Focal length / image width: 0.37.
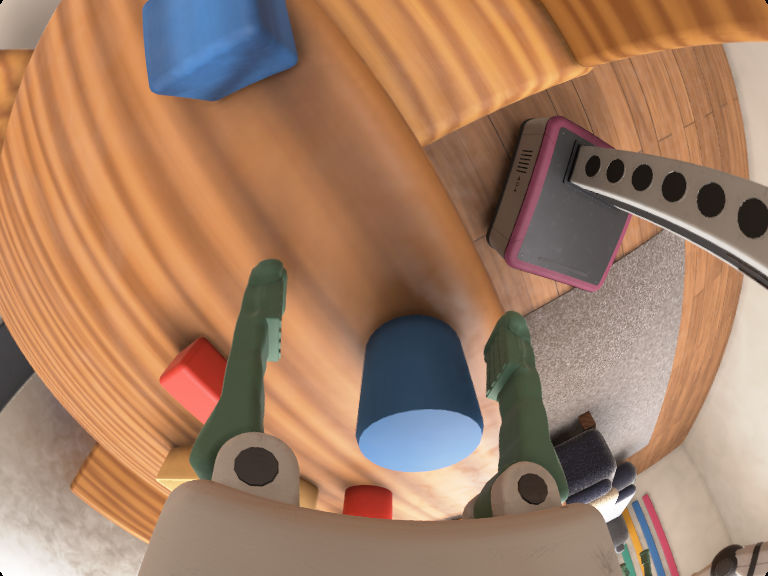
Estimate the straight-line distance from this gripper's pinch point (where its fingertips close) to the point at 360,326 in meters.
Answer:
0.036

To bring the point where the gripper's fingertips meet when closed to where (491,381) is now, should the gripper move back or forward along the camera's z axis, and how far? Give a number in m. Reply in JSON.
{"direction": "back", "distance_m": 0.025}

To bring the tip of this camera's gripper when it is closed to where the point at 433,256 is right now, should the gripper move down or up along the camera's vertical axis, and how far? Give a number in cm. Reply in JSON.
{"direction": "up", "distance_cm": 2.7}

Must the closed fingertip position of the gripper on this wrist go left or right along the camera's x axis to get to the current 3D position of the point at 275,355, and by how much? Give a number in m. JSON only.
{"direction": "left", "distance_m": 0.045}

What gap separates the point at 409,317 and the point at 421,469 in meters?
0.083

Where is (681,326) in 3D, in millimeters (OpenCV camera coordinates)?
(1840, 238, 1083)

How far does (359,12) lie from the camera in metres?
0.270

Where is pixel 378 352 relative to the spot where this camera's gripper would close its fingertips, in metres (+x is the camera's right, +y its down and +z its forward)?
(-0.007, 0.022, 0.008)

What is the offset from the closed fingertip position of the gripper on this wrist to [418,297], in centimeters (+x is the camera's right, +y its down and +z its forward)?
(1.4, -0.6, 1.9)

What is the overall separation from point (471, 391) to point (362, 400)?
50mm

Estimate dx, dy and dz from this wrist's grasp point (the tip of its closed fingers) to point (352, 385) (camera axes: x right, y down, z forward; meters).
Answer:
(-0.026, 0.055, 0.052)

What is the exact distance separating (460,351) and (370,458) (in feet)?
0.236

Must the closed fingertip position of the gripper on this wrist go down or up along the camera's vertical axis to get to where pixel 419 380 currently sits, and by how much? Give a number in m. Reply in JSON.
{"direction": "down", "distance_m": 0.027}

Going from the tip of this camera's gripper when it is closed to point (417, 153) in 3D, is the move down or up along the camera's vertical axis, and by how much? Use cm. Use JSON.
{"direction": "up", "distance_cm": 7.6}

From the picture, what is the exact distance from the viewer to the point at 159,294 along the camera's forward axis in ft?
0.522

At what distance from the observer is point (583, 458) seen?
112.1cm

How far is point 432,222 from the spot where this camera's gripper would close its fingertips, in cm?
4.7

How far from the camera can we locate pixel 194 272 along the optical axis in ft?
0.494

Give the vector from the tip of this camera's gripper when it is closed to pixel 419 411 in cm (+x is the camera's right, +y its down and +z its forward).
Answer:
(0.9, 3.7, -3.2)

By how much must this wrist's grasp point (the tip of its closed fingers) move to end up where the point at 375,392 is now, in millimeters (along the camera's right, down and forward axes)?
(-8, 34, -16)
